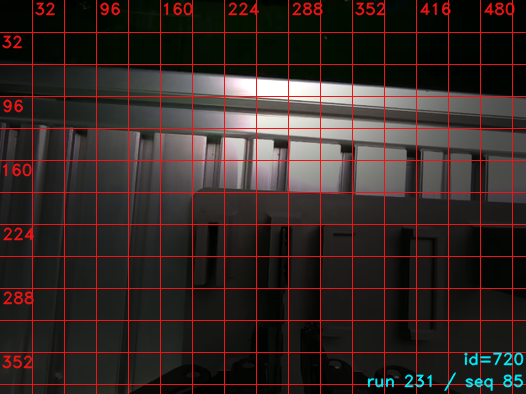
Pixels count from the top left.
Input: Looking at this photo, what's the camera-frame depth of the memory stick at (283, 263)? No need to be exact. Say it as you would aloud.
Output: Sixteen centimetres
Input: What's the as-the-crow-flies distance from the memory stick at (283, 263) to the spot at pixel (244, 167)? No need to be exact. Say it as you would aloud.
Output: Six centimetres
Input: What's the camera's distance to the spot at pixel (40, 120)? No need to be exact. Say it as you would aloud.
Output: Nineteen centimetres
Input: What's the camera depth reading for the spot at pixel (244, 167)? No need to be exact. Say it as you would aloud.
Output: Nineteen centimetres
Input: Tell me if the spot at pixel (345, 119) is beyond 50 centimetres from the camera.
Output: No
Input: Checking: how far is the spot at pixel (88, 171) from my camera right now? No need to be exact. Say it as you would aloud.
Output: Nineteen centimetres
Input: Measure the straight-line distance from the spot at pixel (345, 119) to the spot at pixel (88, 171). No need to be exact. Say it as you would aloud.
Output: Fifteen centimetres
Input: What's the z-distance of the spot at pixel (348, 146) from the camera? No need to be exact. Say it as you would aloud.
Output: Nineteen centimetres
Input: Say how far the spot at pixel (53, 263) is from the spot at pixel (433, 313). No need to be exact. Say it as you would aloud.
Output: Twenty-one centimetres
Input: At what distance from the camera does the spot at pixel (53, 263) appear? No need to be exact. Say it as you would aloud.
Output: Nineteen centimetres
